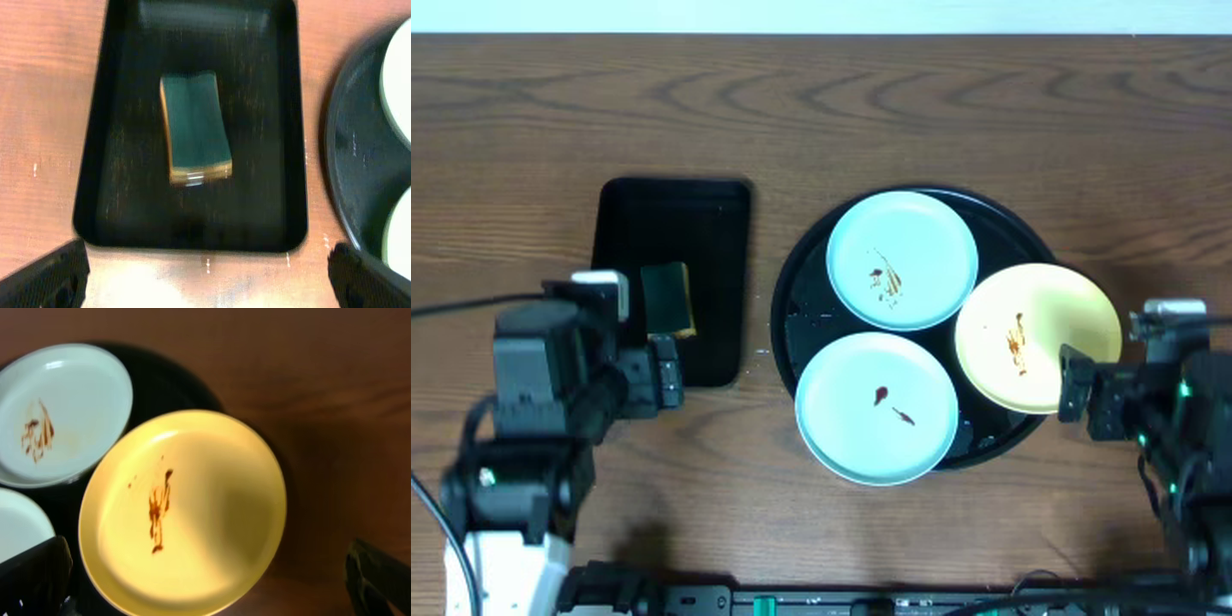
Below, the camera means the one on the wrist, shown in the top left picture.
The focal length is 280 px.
- So if I just push forward from here, do I pass within 4 cm of the sponge at <196, 130>?
- Yes.
- How close are the fingertips to the tray at <356, 148>, distance-wise in centimetres?
- 25.1 cm.
- How far is the sponge at <196, 130> from where the picture was taken in centimetres?
- 25.5 cm.
